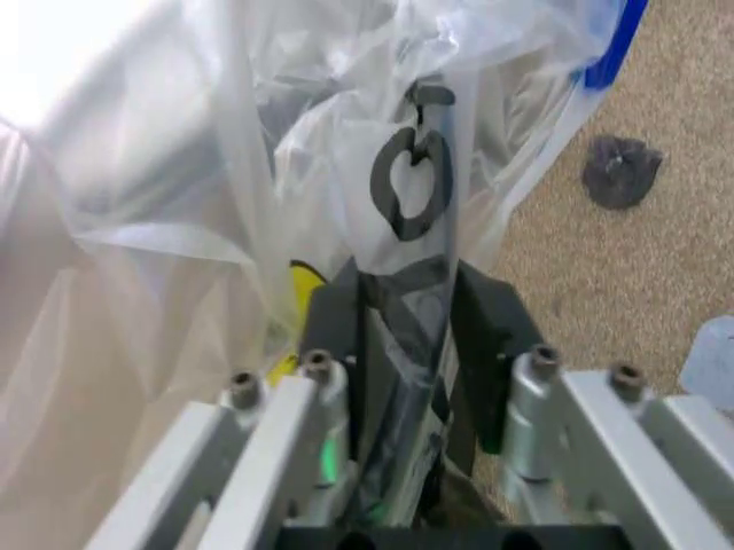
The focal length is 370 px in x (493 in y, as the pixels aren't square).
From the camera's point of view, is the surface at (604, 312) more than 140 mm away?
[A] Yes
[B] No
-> [A] Yes
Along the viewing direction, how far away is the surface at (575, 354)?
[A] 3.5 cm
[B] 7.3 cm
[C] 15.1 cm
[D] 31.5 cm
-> [D] 31.5 cm
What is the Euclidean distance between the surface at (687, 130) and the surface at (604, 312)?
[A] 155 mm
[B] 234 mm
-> [A] 155 mm
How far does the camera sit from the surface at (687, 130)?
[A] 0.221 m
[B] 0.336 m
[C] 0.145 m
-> [B] 0.336 m
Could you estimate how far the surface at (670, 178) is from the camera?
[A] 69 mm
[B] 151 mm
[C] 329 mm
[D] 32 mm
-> [C] 329 mm
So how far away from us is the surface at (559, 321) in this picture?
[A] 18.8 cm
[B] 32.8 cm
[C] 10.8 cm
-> [B] 32.8 cm
